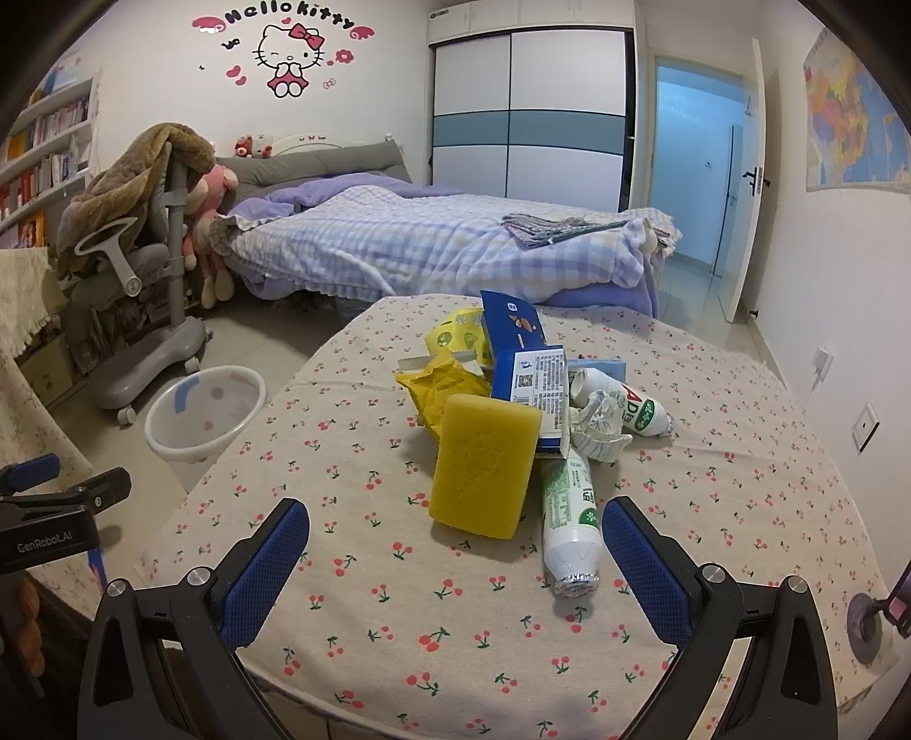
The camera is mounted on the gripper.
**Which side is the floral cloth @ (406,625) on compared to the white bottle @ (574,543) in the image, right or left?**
left

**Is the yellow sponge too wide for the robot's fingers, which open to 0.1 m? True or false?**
False.

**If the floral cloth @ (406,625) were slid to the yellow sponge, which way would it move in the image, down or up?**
up

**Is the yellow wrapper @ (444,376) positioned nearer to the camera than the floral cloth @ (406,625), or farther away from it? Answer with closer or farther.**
farther

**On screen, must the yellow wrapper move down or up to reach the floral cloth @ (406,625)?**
down

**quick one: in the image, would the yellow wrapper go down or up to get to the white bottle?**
down

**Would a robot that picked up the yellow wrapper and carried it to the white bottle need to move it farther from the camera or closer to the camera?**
closer

